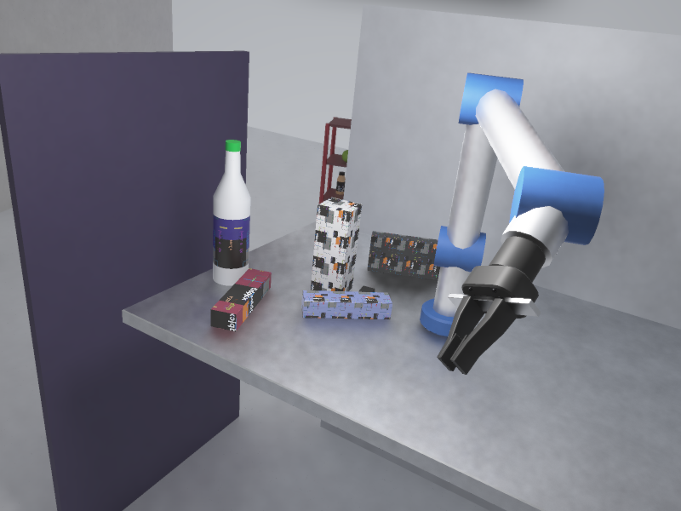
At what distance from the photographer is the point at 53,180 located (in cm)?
117.8

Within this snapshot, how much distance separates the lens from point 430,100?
1.50m

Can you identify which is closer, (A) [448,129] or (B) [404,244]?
(B) [404,244]

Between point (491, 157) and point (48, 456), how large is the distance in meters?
1.73

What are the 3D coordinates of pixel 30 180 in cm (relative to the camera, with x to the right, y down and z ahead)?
(-62.8, -15.1, 113.4)

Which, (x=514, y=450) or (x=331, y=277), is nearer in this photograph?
(x=514, y=450)

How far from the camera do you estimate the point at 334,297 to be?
3.645 feet

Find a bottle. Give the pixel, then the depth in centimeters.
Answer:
(231, 221), 113.6 centimeters

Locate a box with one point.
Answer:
(403, 255)

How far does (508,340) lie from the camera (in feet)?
3.60

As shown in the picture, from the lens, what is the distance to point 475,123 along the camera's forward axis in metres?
0.88

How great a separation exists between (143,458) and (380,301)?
40.46 inches

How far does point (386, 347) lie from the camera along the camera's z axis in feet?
3.39

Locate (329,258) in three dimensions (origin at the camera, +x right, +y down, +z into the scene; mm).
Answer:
(-22, 6, 1150)

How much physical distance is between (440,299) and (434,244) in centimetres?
23.0

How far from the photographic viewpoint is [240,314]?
3.412ft

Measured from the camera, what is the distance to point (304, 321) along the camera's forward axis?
109.0 cm

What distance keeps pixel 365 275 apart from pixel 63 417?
82.4cm

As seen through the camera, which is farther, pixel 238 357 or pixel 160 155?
pixel 160 155
